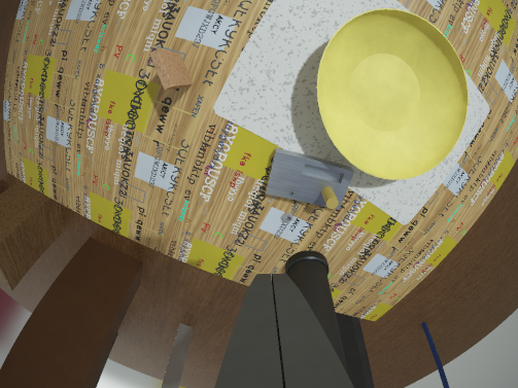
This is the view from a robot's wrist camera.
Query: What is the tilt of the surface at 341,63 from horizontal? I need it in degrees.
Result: 35°
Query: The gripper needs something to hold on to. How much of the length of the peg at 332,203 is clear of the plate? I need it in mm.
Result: 37 mm
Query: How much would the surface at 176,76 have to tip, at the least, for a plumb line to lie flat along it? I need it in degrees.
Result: 0°
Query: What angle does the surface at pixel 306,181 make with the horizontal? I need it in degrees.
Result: 1°
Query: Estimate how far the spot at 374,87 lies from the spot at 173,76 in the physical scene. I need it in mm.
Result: 271 mm
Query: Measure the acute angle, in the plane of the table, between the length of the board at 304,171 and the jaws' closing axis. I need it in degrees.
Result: 11°
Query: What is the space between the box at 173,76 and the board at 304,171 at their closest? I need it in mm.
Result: 157 mm
